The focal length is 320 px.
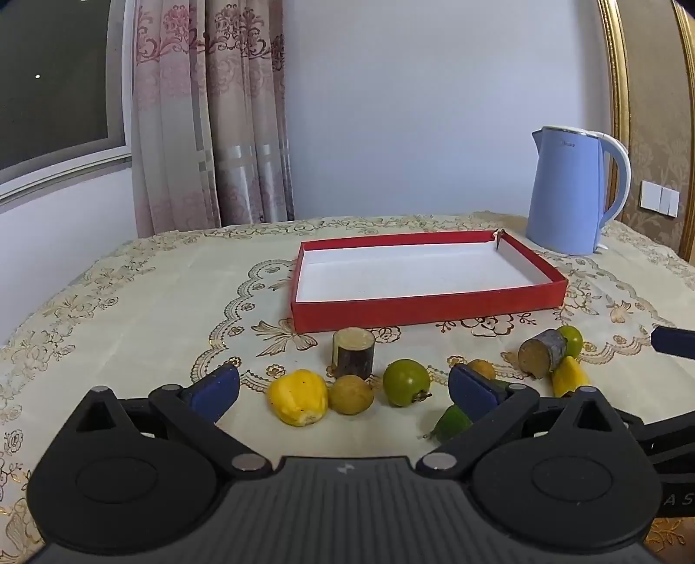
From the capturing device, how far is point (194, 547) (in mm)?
35

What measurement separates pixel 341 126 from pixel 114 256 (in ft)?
3.255

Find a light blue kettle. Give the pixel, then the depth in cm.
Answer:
[569, 191], 45.7 cm

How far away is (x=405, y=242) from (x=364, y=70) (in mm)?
993

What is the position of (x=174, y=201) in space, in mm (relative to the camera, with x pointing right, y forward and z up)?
(-494, 825, 252)

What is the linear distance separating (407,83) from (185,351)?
1191 mm

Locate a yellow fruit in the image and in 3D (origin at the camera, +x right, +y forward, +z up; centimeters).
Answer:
(299, 397), at (-3.2, 21.8, -7.7)

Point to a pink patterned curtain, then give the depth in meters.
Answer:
[209, 113], 0.827 meters

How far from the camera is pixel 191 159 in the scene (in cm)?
82.1

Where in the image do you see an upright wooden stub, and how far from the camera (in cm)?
[353, 352], 24.6 cm

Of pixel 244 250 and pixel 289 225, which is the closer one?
pixel 244 250

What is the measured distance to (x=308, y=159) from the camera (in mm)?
1318

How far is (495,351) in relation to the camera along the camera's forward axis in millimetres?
278

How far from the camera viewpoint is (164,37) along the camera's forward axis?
0.611 meters

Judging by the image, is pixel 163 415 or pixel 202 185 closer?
pixel 163 415

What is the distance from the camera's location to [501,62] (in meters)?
0.840

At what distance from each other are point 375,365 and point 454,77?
1141 millimetres

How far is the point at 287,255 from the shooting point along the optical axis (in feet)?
1.703

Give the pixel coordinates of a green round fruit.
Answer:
(406, 382)

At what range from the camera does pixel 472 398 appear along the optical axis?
0.109 m

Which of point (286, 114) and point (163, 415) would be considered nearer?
point (163, 415)

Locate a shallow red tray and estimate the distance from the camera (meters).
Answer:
[426, 308], 0.314 meters

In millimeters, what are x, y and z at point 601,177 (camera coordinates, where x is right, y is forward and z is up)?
(469, 431, 202)
